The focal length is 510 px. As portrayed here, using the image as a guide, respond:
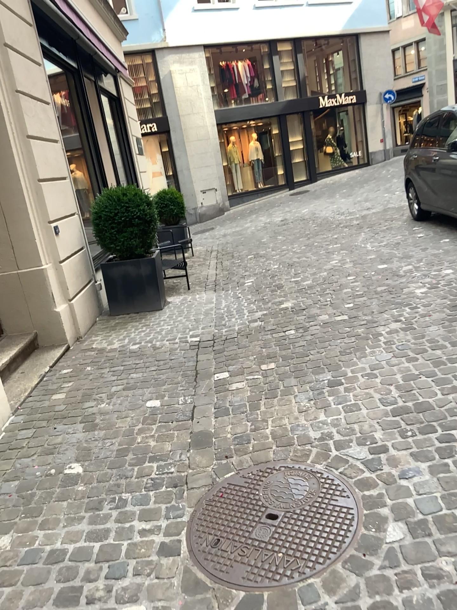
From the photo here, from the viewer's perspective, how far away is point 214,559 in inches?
75.0

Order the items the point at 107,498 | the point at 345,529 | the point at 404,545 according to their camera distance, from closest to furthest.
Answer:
the point at 404,545
the point at 345,529
the point at 107,498

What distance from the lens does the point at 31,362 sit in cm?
424

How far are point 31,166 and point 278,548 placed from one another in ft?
12.5

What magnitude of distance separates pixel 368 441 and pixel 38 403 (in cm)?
222

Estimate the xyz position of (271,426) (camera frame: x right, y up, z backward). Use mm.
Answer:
(233, -680, -2697)

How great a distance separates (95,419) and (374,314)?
7.23 feet

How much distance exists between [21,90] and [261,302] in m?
2.87

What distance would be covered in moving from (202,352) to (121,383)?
2.26 feet

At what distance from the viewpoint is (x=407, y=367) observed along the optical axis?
297 cm

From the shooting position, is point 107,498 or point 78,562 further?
point 107,498

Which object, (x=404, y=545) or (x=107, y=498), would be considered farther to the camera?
(x=107, y=498)

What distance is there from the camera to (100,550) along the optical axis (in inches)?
79.8

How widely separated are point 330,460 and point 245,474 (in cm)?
40

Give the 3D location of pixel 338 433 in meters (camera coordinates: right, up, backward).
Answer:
(0.54, -0.66, -2.49)

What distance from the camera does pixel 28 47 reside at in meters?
4.59

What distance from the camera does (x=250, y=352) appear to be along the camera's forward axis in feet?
12.3

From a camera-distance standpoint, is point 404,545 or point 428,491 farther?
point 428,491

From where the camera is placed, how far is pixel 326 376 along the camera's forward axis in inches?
122

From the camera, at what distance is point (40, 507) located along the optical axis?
2318 millimetres

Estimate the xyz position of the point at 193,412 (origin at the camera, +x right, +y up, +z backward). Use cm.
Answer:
(-21, -68, -303)

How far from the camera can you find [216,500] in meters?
2.24

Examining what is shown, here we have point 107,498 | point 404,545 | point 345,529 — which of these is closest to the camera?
point 404,545
